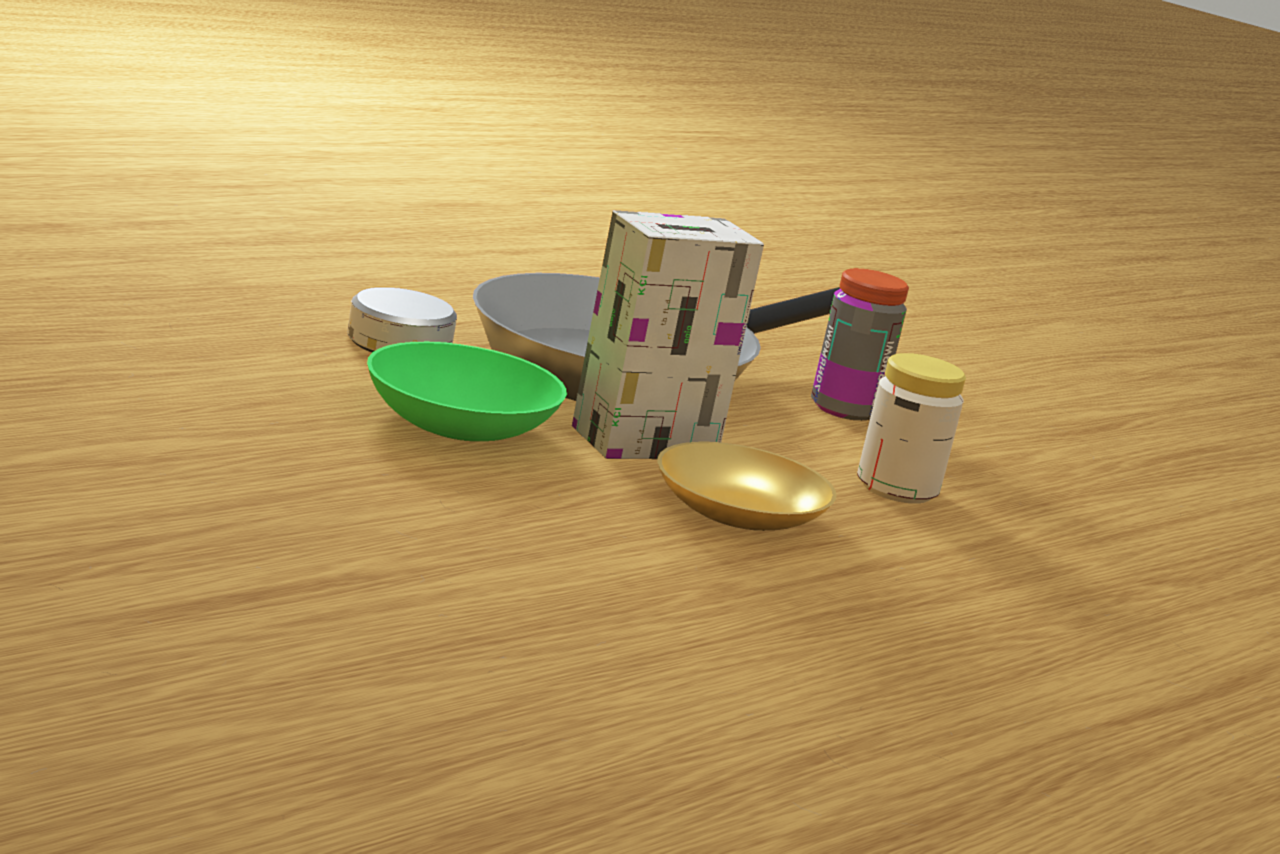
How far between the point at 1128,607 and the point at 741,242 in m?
0.37

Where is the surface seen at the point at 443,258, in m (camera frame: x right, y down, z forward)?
(-0.185, -0.159, 1.885)

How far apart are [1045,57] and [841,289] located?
2.80m

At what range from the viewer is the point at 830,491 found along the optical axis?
1.41 metres

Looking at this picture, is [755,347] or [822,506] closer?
[822,506]

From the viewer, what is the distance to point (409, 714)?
1.05 m

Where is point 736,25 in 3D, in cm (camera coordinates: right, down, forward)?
(18.3, -76.3, 380.7)

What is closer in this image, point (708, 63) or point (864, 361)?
point (864, 361)

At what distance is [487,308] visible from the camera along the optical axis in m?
1.66

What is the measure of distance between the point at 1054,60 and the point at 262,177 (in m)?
2.59

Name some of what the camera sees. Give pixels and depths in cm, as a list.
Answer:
- jar (912,428): 146.9 cm
- box (665,333): 144.1 cm

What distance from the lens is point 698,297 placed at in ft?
4.73

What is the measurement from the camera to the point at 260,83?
8.120ft

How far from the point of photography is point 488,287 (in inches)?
65.80

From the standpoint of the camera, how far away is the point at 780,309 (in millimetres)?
1742

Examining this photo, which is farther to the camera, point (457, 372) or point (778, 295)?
point (778, 295)

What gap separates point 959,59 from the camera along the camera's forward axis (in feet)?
12.99

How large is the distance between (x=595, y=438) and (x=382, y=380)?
16.6 cm
